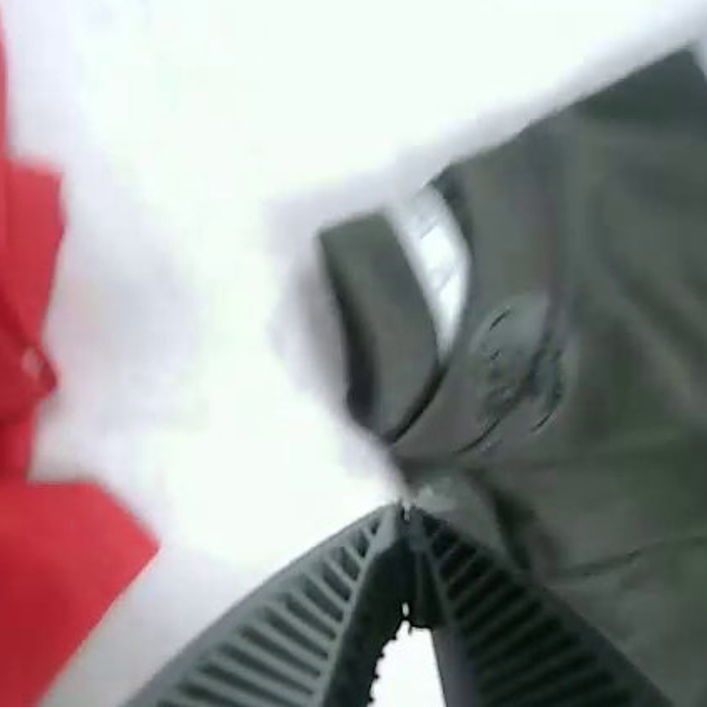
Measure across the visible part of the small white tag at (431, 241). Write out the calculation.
Actual size: about 3.4 cm
Edges: (414, 195), (461, 322)
Size in pixels = sqrt((461 - 414)^2 + (322 - 195)^2) = 135 px
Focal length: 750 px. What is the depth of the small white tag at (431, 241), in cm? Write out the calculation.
Depth = focal length * actual size / size in pixels = 750 * 3.4 / 135 = 18.9 cm
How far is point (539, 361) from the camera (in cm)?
20.1
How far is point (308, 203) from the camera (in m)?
0.196
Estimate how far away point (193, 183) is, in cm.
19.6
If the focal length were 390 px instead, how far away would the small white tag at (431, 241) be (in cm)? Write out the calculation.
Depth = focal length * actual size / size in pixels = 390 * 3.4 / 135 = 9.8 cm
